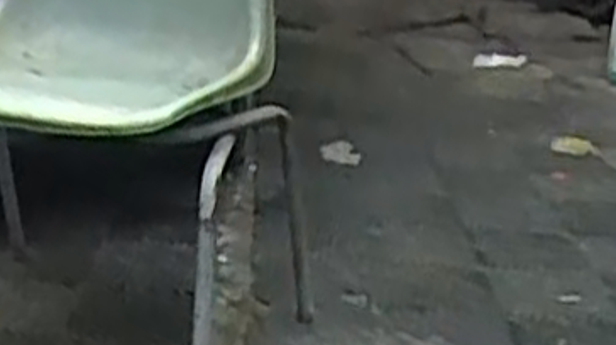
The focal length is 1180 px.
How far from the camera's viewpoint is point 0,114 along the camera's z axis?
4.540 ft

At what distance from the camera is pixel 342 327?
6.018ft

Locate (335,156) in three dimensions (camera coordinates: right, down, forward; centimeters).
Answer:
(6.2, -3.7, 268.6)

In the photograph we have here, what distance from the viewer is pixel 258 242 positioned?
2122 mm

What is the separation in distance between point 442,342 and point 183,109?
623 millimetres

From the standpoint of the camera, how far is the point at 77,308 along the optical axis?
1899mm

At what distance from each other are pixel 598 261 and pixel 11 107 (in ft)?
3.812

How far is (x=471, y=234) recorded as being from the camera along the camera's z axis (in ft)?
7.391

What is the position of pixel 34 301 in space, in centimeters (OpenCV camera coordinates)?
(-44.2, 21.0, 188.7)

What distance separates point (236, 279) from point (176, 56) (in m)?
0.450

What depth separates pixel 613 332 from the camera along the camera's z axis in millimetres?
1870

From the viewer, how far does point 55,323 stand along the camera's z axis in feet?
6.065

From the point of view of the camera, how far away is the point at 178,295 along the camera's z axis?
1.942 m

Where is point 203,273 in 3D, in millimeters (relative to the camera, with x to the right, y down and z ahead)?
(-130, 125, 1464)

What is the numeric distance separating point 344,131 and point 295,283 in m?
0.826

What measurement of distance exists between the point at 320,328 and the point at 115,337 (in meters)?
0.322

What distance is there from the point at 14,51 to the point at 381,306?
2.324 ft

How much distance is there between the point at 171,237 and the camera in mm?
1980
